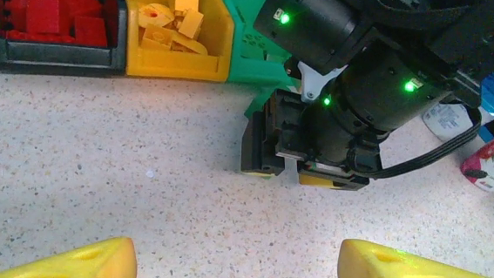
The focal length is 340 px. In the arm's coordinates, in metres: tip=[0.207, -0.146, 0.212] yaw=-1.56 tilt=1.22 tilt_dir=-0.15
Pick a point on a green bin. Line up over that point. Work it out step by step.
Green bin: pixel (245, 55)
Going straight down, the gripper lands: below the image
Gap right in the image: about 0.081 m
Gap up in the image: about 0.333 m
Image right, in the arm's axes = (cos(yaw), sin(yaw)) = (cos(-1.56), sin(-1.56)) = (0.011, -1.000)
Image up, in the arm's axes = (-sin(yaw), cos(yaw)) = (1.000, 0.011)
Move = gap right * image right + gap up * image up = 0.081 * (0.011, -1.000) + 0.333 * (1.000, 0.011) = (0.334, -0.077) m
Goal = tip + move = (0.207, -0.146) + (0.334, -0.077) = (0.541, -0.223) m
Distance to move = sqrt(0.334^2 + (-0.077)^2) = 0.343 m
Lined up to begin with (within 0.02 m)? 0.343 >= 0.02, so no
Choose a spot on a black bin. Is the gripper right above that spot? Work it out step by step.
Black bin: pixel (50, 55)
Going straight down, the gripper lands: below the image
Gap right in the image: about -0.124 m
Gap up in the image: about 0.228 m
Image right, in the arm's axes = (cos(yaw), sin(yaw)) = (cos(-1.56), sin(-1.56)) = (0.011, -1.000)
Image up, in the arm's axes = (-sin(yaw), cos(yaw)) = (1.000, 0.011)
Move = gap right * image right + gap up * image up = -0.124 * (0.011, -1.000) + 0.228 * (1.000, 0.011) = (0.227, 0.127) m
Goal = tip + move = (0.207, -0.146) + (0.227, 0.127) = (0.434, -0.019) m
Distance to move = sqrt(0.227^2 + 0.127^2) = 0.260 m
Lined up (within 0.02 m)? 0.260 >= 0.02, so no
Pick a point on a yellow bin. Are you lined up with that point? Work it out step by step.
Yellow bin: pixel (175, 64)
Going straight down, the gripper lands: below the image
Gap right in the image: about -0.005 m
Gap up in the image: about 0.270 m
Image right, in the arm's axes = (cos(yaw), sin(yaw)) = (cos(-1.56), sin(-1.56)) = (0.011, -1.000)
Image up, in the arm's axes = (-sin(yaw), cos(yaw)) = (1.000, 0.011)
Move = gap right * image right + gap up * image up = -0.005 * (0.011, -1.000) + 0.270 * (1.000, 0.011) = (0.270, 0.008) m
Goal = tip + move = (0.207, -0.146) + (0.270, 0.008) = (0.477, -0.138) m
Distance to move = sqrt(0.270^2 + 0.008^2) = 0.270 m
Lined up (within 0.02 m)? 0.270 >= 0.02, so no
